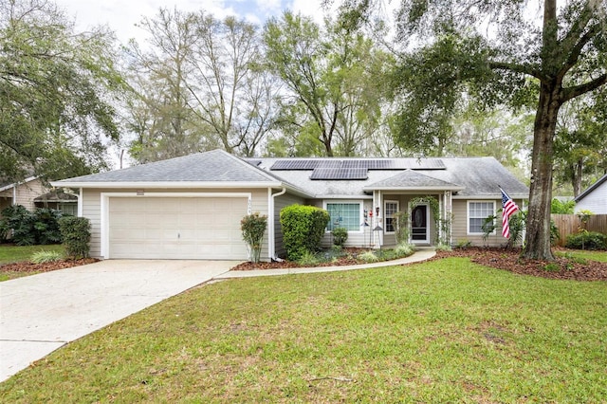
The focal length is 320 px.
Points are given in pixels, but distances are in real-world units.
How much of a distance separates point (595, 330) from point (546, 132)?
6.71 m

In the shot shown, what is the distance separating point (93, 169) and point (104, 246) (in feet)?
13.9

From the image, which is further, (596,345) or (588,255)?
(588,255)

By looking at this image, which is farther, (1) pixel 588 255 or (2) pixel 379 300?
(1) pixel 588 255

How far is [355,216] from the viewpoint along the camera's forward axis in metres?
13.6

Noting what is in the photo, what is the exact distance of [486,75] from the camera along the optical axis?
26.6 ft

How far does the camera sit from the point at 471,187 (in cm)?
1380

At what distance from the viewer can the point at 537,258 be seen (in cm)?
901

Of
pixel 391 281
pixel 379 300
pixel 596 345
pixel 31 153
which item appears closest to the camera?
pixel 596 345

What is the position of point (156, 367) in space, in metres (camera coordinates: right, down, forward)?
(-1.47, 1.66, 3.24)

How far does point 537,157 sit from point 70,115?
1512cm

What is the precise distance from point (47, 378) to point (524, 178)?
41765 millimetres

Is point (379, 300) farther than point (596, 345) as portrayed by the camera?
Yes

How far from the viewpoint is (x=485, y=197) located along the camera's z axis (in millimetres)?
13164

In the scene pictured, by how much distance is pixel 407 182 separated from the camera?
12.4 m

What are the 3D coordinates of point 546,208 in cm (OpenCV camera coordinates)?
(680, 17, 902)

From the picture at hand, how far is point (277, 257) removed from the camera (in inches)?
399

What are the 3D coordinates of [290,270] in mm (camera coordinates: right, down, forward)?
(-333, 1790, 8398)

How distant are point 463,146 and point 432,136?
20.0 metres

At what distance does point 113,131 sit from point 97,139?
0.84m

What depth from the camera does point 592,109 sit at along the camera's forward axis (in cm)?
920

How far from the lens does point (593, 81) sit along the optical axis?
332 inches

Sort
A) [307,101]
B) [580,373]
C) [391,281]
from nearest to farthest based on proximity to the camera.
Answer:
[580,373] < [391,281] < [307,101]
